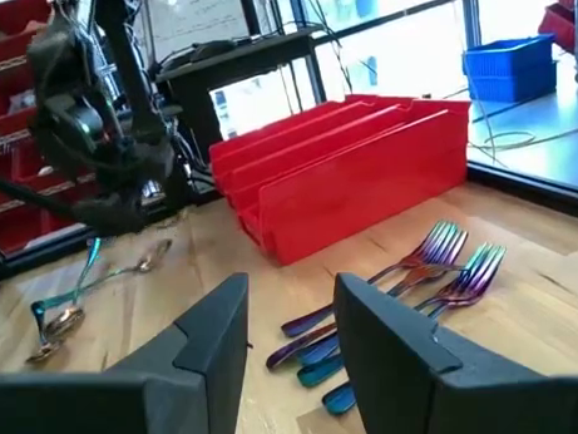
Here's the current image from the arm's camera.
Query: Could you check which is nearer to the camera, the spot at [462, 164] or the spot at [19, 59]?
Result: spot at [462, 164]
Query: Is the spot at [20, 88] more distant from the camera than 80 centimetres? Reply YES or NO.
Result: YES
Query: Quick one: the spot at [329, 402] nearer the lens than the spot at [143, 250]? Reply YES or NO.
Result: YES
